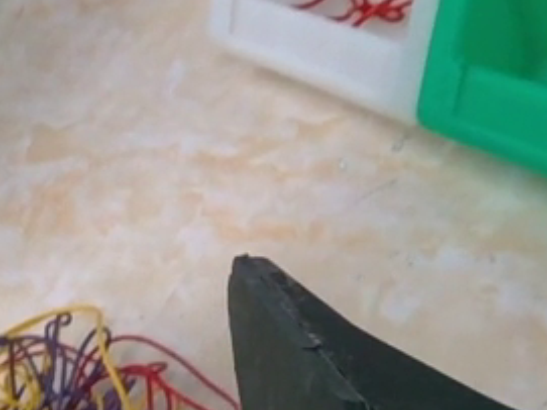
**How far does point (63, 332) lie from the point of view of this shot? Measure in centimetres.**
38.0 centimetres

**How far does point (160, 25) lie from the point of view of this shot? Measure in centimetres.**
48.7 centimetres

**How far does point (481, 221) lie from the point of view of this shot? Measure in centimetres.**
34.7 centimetres

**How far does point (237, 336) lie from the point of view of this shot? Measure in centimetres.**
14.5 centimetres

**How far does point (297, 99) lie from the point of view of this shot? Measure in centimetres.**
41.6 centimetres

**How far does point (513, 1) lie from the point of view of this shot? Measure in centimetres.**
34.0 centimetres

